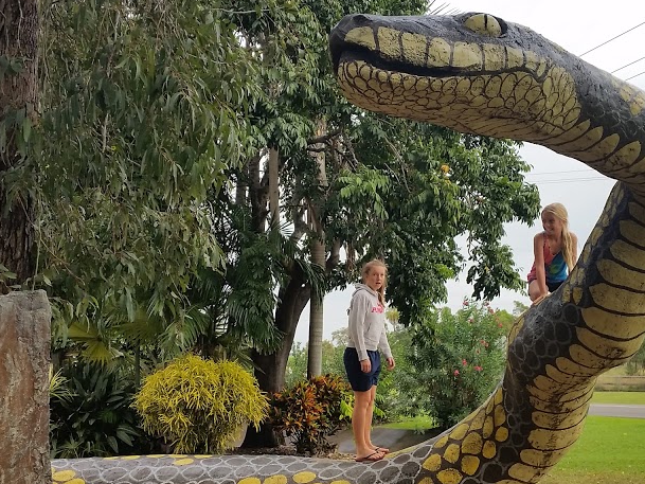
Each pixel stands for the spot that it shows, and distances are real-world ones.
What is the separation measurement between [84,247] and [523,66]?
403 cm

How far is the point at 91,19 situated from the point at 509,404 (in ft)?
10.8

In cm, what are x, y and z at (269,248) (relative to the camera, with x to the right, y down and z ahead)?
(-75, 9, 1015)

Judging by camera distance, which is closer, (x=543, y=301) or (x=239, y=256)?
(x=543, y=301)

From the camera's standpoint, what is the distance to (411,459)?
15.2 ft

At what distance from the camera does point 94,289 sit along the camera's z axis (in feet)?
17.7

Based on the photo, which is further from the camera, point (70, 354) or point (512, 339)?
point (70, 354)

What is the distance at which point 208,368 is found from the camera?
28.7 feet

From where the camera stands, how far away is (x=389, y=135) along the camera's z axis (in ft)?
32.5

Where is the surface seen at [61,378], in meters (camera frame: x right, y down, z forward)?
(-3.28, 1.72, 9.08)

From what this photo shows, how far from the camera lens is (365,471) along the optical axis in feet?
15.7

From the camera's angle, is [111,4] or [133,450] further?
[133,450]

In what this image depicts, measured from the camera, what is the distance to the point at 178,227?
553cm

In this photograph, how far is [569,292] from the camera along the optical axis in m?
3.45

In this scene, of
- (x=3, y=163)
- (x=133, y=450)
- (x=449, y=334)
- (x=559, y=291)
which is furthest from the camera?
(x=449, y=334)

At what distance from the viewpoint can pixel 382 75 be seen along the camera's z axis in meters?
2.32

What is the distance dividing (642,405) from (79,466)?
22694 millimetres

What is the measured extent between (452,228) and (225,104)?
5.79m

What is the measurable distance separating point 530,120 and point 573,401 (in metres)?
1.84

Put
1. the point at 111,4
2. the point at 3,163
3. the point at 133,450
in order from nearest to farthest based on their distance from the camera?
the point at 111,4 < the point at 3,163 < the point at 133,450

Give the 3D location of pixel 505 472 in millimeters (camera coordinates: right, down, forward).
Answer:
(1107, 1393, 4234)

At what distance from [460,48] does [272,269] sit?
310 inches

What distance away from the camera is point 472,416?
4437 millimetres
